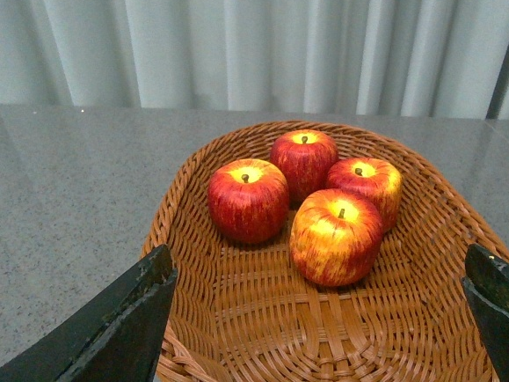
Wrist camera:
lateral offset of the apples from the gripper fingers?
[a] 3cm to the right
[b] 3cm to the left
[a]
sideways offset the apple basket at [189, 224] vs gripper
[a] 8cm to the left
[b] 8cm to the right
[a]
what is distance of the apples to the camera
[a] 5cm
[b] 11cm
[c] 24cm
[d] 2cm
[c]
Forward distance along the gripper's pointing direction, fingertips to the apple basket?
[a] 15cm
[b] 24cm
[a]
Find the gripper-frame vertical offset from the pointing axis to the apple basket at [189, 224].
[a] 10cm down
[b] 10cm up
[a]
